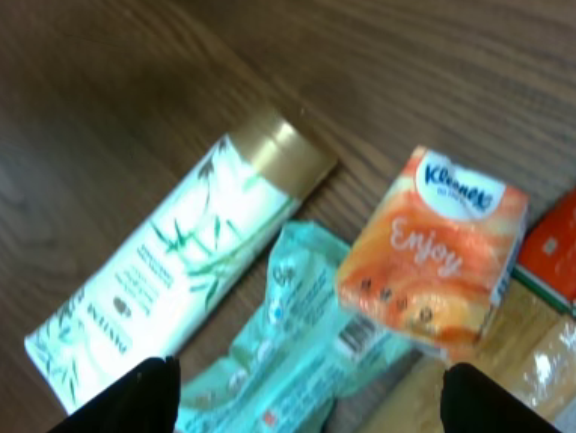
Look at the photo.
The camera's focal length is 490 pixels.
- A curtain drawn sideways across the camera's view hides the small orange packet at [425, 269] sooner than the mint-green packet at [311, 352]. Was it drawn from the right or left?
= right
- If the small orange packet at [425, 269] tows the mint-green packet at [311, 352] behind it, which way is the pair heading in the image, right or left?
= right
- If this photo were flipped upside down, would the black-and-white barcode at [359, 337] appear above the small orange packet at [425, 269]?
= yes
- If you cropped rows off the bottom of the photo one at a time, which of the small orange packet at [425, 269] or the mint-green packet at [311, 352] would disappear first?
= the mint-green packet
